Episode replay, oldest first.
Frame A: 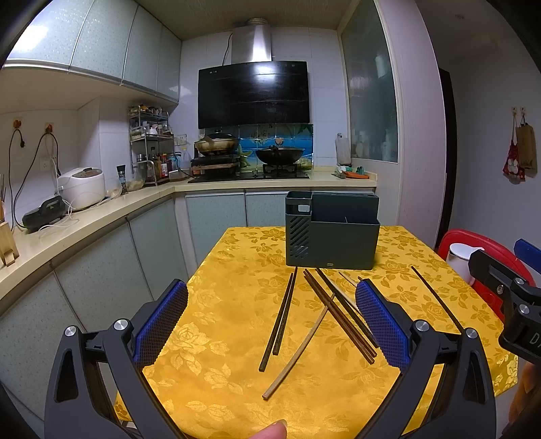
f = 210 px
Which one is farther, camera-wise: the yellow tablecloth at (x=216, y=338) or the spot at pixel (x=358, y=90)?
spot at pixel (x=358, y=90)
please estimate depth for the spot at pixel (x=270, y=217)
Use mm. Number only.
1180
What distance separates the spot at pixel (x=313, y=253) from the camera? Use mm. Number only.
461
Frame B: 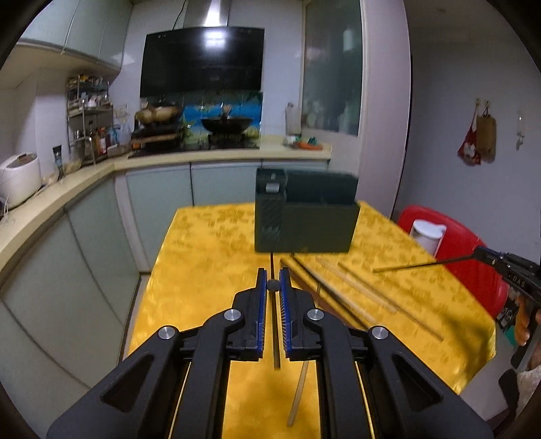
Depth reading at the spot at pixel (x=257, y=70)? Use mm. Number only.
1137
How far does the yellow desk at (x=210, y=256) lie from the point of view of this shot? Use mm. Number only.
413
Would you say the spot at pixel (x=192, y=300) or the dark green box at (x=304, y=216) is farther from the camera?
dark green box at (x=304, y=216)
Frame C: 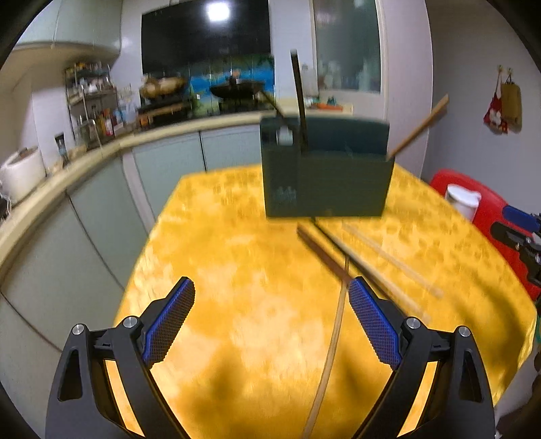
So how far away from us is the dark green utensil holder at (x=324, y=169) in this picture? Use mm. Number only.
288
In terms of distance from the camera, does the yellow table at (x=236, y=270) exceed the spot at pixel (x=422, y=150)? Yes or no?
no
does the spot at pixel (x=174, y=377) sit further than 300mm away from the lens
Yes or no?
no
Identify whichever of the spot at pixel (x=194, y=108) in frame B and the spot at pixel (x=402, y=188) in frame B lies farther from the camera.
spot at pixel (x=402, y=188) in frame B
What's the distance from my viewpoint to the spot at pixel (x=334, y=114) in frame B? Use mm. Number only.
1012
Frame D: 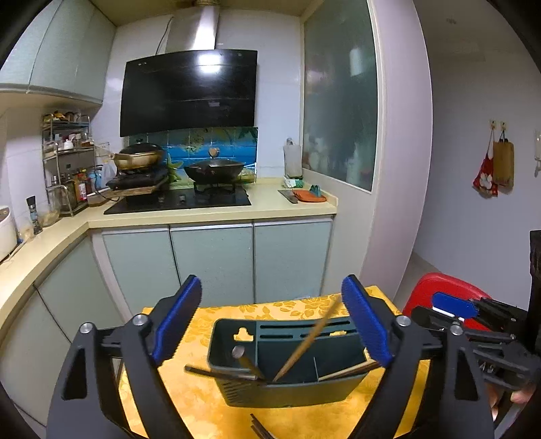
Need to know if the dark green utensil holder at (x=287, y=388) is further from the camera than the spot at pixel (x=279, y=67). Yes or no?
no
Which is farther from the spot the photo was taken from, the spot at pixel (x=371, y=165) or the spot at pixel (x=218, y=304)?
spot at pixel (x=218, y=304)
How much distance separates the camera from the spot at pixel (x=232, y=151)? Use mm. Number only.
1280
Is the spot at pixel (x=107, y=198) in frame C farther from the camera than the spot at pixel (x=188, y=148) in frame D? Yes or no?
no
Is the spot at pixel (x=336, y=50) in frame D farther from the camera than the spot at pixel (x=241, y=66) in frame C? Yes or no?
no
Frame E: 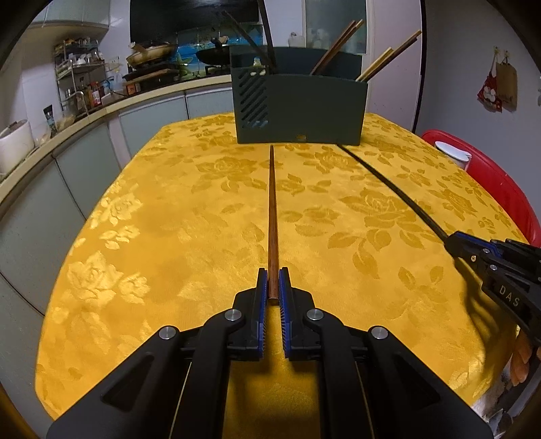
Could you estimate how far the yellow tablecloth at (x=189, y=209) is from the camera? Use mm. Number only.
197
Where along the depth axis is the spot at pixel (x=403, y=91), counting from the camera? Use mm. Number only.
650
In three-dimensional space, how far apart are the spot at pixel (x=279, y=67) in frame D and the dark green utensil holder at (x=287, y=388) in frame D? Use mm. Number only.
1573
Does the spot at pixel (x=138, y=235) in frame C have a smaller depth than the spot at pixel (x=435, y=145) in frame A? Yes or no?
no
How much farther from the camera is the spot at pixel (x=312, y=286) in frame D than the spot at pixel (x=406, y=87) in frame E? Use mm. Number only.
467
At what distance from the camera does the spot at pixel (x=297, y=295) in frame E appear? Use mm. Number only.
95
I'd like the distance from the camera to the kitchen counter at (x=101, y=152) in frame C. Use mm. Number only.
647
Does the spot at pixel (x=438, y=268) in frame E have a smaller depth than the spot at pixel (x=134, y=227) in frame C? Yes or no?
yes
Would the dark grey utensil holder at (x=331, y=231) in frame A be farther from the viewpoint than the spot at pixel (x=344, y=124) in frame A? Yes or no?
no
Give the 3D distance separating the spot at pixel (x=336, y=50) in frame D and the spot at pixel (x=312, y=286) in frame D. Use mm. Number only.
1276
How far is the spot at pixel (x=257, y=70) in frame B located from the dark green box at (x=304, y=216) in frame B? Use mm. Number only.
1285
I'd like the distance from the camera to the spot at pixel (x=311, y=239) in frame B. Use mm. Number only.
418
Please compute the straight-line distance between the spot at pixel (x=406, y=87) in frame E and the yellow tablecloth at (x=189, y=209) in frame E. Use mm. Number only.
1026
